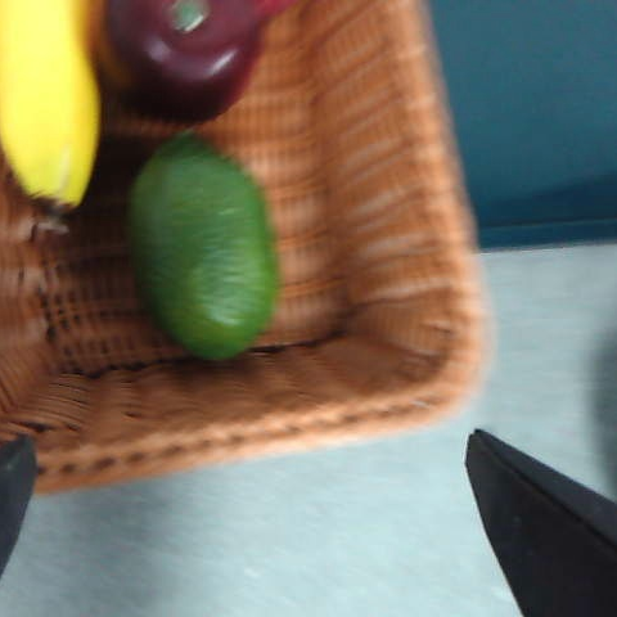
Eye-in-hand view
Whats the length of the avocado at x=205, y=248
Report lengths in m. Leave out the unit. 0.085
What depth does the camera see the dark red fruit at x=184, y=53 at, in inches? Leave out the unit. 8.1
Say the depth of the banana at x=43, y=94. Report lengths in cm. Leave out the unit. 20.9
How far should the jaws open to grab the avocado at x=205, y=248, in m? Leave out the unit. 0.053
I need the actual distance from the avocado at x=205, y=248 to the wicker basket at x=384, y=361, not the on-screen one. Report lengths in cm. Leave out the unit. 8.4
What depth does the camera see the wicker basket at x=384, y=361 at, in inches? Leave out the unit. 9.0
